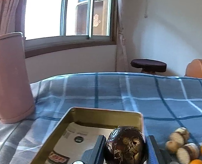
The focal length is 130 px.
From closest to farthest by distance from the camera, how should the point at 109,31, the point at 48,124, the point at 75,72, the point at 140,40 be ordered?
the point at 48,124, the point at 75,72, the point at 109,31, the point at 140,40

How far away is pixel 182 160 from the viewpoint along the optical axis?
0.159 meters

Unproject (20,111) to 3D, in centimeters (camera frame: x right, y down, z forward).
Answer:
(-22.2, 6.9, 31.2)

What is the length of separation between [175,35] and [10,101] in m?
2.576

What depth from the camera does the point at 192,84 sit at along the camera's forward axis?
429 mm

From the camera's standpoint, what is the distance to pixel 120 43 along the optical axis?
2433 millimetres

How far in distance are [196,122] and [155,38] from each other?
2.407 metres

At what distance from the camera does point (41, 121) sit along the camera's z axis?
29.5 centimetres

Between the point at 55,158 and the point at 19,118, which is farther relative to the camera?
the point at 19,118

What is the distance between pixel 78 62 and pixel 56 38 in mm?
442

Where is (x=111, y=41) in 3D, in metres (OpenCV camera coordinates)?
(0.161, -0.719, 2.308)

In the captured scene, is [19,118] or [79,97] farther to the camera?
[79,97]

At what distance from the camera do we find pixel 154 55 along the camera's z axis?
2.429 metres

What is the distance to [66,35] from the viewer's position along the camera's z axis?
1.529 m

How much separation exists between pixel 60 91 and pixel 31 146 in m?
0.218

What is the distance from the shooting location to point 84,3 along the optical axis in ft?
5.497

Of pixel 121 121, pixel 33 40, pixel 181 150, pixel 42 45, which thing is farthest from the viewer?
pixel 42 45

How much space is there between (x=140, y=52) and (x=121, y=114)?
8.246 ft

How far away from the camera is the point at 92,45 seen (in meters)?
1.869

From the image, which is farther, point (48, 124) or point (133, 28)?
point (133, 28)

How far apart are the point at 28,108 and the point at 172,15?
261.7 cm

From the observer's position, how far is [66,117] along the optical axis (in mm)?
248

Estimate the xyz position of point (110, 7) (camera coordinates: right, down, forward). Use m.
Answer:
(0.109, -1.349, 2.162)
